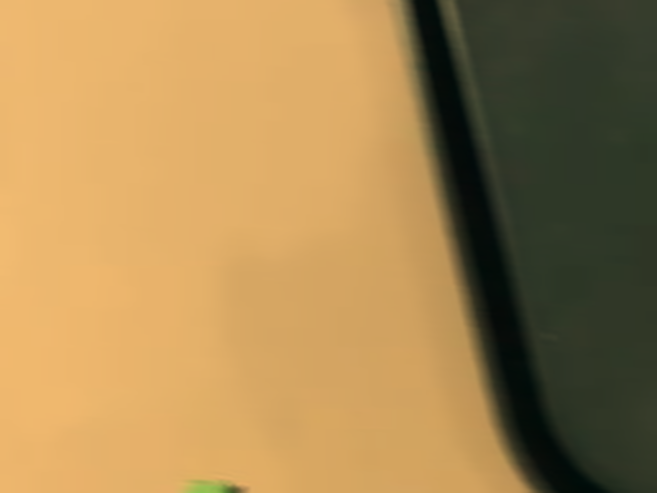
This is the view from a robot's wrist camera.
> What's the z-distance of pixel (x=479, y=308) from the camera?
around 264 mm
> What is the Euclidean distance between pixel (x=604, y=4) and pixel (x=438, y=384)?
around 133 mm
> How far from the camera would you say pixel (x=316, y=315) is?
around 296 mm
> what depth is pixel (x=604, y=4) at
around 283 mm
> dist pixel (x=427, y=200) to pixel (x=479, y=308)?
around 44 mm
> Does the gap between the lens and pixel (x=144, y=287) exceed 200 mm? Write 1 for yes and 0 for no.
1
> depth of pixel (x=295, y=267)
around 300 mm
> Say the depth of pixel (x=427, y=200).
around 292 mm
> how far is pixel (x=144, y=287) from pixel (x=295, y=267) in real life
around 55 mm
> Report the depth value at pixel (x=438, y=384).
around 281 mm
